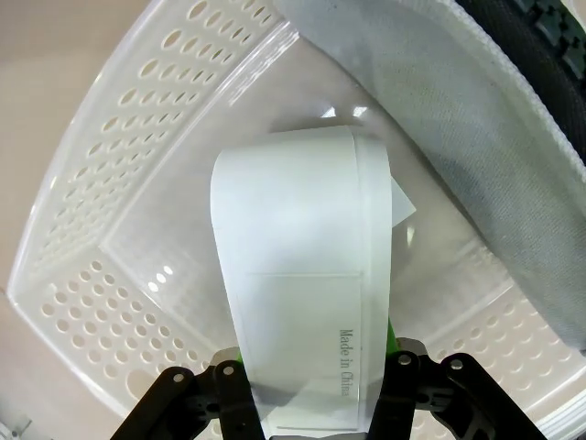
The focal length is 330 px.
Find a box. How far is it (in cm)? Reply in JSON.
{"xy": [302, 276], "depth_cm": 8.6}
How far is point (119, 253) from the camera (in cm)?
19.4
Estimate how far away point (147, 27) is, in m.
0.080
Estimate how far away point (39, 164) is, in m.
0.181
